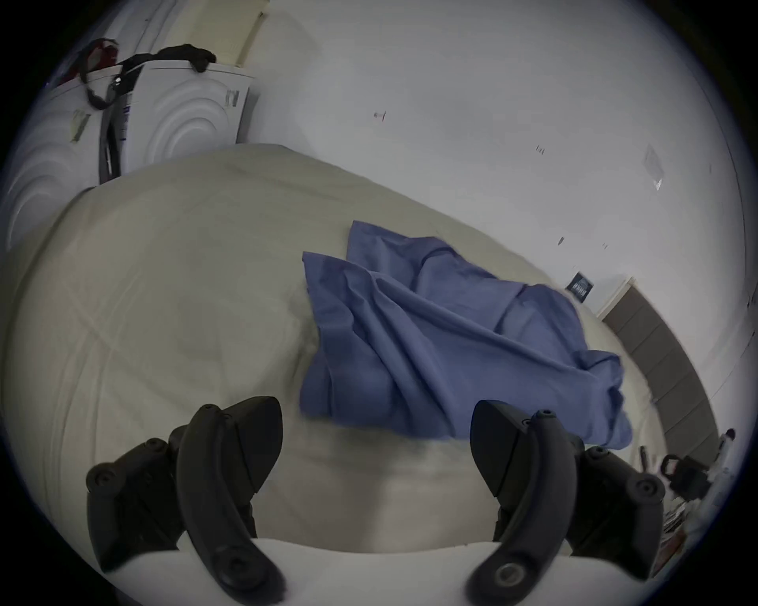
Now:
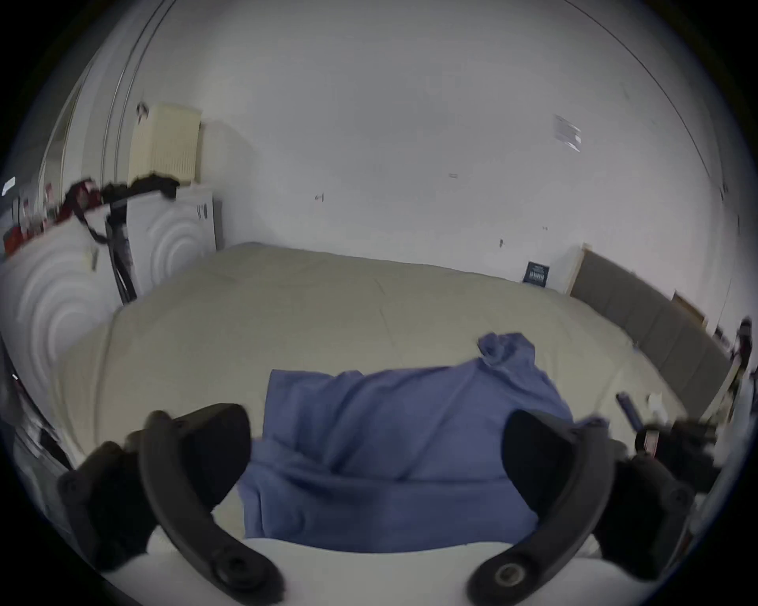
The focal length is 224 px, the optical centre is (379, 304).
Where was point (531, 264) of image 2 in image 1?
[579, 275]
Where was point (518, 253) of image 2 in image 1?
[571, 258]
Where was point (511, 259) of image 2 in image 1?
[562, 262]
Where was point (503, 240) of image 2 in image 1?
[563, 240]
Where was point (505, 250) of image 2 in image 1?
[560, 250]
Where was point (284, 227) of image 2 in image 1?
[324, 137]
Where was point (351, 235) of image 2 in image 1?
[404, 169]
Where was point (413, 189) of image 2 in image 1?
[493, 143]
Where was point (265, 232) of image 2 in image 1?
[299, 138]
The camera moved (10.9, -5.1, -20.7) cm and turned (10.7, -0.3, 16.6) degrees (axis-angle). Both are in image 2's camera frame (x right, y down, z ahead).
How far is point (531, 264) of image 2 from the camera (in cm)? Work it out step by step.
In image 1: (579, 275)
Lens distortion: too large to triangulate
Depth ≈ 112.2 cm
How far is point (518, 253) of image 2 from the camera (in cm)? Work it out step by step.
In image 1: (571, 258)
Lens distortion: too large to triangulate
Depth ≈ 110.2 cm
